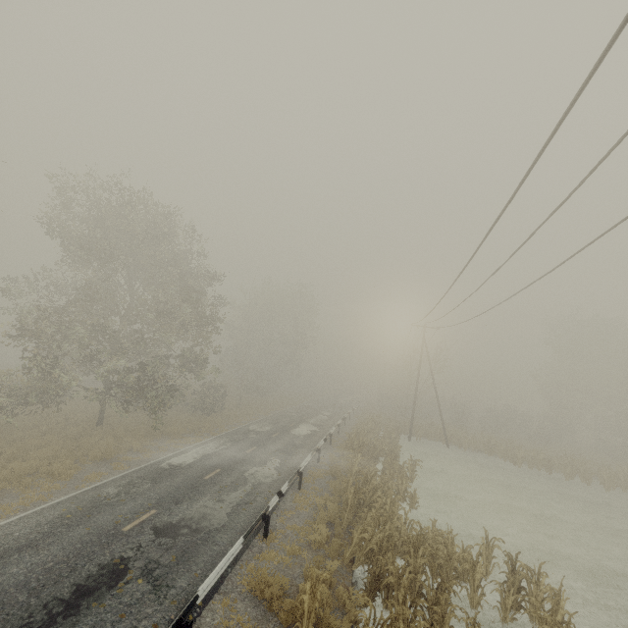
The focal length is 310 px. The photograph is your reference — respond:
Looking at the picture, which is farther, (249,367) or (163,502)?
(249,367)

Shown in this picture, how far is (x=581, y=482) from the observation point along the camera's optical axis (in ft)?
83.4

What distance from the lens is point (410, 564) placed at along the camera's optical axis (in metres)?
9.70

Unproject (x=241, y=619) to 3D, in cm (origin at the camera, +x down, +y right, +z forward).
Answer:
(749, -177, 769)

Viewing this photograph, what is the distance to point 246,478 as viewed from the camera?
627 inches

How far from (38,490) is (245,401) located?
27957mm

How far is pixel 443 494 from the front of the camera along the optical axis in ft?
64.8

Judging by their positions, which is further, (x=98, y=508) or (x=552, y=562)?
(x=552, y=562)

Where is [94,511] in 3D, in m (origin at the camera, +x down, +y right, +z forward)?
(7.02, -7.78, 11.14)

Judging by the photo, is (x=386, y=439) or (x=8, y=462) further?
(x=386, y=439)

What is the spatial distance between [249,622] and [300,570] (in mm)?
2496

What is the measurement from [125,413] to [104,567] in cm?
1345

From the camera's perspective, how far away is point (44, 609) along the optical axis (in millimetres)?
6973

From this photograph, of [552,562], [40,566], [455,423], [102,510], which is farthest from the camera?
[455,423]

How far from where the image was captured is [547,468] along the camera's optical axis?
26.4 metres

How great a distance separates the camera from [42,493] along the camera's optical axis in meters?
12.5

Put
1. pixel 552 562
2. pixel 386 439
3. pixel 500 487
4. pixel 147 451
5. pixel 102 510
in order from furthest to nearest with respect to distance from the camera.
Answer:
pixel 386 439 > pixel 500 487 > pixel 147 451 > pixel 552 562 > pixel 102 510

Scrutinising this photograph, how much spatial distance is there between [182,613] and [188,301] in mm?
17162

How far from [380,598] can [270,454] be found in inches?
456

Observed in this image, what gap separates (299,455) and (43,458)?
13746 mm
